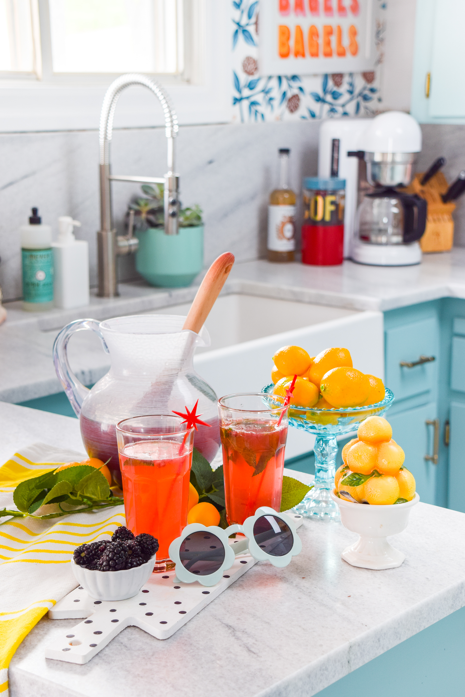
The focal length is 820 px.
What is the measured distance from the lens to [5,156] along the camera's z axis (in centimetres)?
199

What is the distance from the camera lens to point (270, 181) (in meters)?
2.73

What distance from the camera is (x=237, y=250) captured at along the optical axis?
8.73 feet

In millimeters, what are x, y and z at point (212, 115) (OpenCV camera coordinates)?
(-60, -714, 2498)

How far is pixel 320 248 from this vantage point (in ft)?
8.40

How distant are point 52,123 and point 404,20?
152cm

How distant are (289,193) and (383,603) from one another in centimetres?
201

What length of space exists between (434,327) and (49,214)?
1100 mm

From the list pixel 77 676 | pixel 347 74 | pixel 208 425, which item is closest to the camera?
pixel 77 676

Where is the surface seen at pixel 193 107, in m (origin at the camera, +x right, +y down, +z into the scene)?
(-0.12, -0.72, 2.45)

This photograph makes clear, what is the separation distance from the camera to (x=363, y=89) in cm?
303

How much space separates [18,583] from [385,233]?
2035mm

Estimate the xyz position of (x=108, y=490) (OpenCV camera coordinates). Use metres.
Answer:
(-0.14, 0.15, 0.89)

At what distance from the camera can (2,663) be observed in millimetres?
635

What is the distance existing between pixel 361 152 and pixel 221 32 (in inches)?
22.3

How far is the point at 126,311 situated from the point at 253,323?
0.44 metres

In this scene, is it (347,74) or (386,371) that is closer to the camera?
(386,371)

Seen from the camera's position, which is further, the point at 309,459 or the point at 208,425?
the point at 309,459

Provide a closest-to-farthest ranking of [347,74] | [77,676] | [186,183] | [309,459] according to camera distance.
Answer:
[77,676] < [309,459] < [186,183] < [347,74]

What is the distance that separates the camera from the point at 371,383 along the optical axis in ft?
2.93

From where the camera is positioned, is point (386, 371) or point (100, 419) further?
point (386, 371)

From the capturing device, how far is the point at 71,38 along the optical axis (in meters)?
2.21

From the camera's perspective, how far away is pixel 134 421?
2.58 feet
